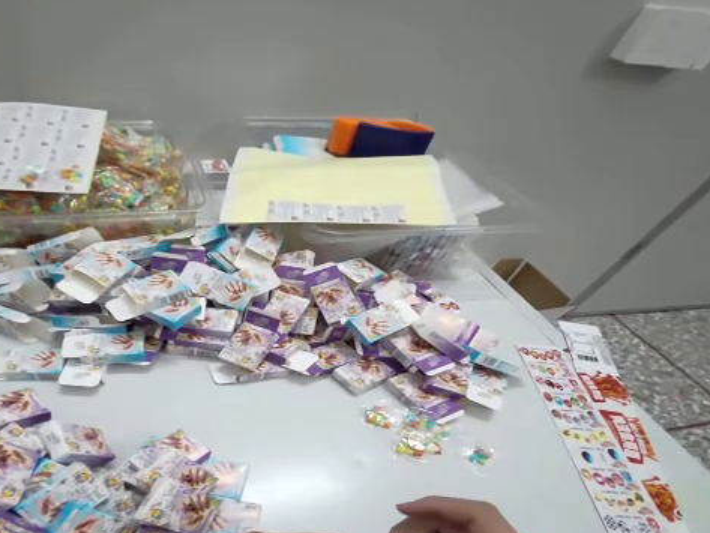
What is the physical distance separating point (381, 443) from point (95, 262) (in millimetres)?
382

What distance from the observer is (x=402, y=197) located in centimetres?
64.4

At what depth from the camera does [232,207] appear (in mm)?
589

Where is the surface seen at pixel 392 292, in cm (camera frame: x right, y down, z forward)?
(4.1, 4.2, 58.6)

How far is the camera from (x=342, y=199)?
63.0 cm

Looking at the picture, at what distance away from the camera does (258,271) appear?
21.64 inches

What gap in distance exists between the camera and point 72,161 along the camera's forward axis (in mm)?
553

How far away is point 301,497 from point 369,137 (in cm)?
68.9

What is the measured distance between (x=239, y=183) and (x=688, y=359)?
199.0 cm

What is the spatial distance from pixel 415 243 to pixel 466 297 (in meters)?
0.135

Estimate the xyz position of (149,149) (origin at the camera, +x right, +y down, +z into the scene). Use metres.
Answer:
(-0.297, -0.219, 0.724)

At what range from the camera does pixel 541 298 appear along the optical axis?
1372 millimetres

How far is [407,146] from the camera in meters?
0.847

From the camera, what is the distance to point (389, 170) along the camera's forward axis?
0.699 metres

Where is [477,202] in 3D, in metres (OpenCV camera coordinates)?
(0.138, -0.091, 0.653)

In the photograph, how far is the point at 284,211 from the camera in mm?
588
